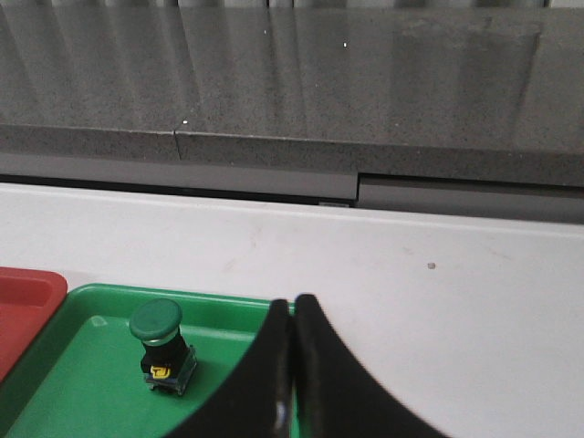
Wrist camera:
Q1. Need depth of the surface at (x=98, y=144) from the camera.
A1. Approximately 574 millimeters.

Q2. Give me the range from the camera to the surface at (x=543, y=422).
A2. Approximately 344 millimeters.

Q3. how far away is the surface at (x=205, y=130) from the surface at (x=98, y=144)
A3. Approximately 143 millimeters.

